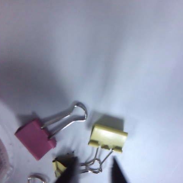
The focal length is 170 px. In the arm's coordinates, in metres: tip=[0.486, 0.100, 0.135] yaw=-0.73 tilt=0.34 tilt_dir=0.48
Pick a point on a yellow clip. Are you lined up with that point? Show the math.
Yellow clip: pixel (108, 138)
Spot straight below the gripper: (95, 132)
Gap right in the picture ≈ 0.009 m
Gap up in the picture ≈ -0.005 m
Picture right, in the arm's axes = (cos(yaw), sin(yaw)) = (cos(-0.73), sin(-0.73)) = (0.745, -0.667)
Picture up, in the arm's axes = (-sin(yaw), cos(yaw)) = (0.667, 0.745)
Move = gap right × picture right + gap up × picture up = 0.009 × (0.745, -0.667) + (-0.005) × (0.667, 0.745) = (0.003, -0.010) m
Target = tip + move = (0.486, 0.100) + (0.003, -0.010) = (0.489, 0.090) m
Length of the move = √(0.003² + (-0.010)²) = 0.010 m
Lined up (within 0.02 m)? 0.010 < 0.02, so yes
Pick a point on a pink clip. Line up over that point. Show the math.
Pink clip: pixel (36, 139)
Spot straight below the gripper: (95, 132)
Gap right in the picture ≈ -0.042 m
Gap up in the picture ≈ -0.005 m
Picture right, in the arm's axes = (cos(yaw), sin(yaw)) = (cos(-0.73), sin(-0.73)) = (0.745, -0.667)
Picture up, in the arm's axes = (-sin(yaw), cos(yaw)) = (0.667, 0.745)
Move = gap right × picture right + gap up × picture up = -0.042 × (0.745, -0.667) + (-0.005) × (0.667, 0.745) = (-0.035, 0.024) m
Target = tip + move = (0.486, 0.100) + (-0.035, 0.024) = (0.451, 0.124) m
Length of the move = √((-0.035)² + 0.024²) = 0.042 m
Already lined up (within 0.02 m)? 0.042 ≥ 0.02, so no
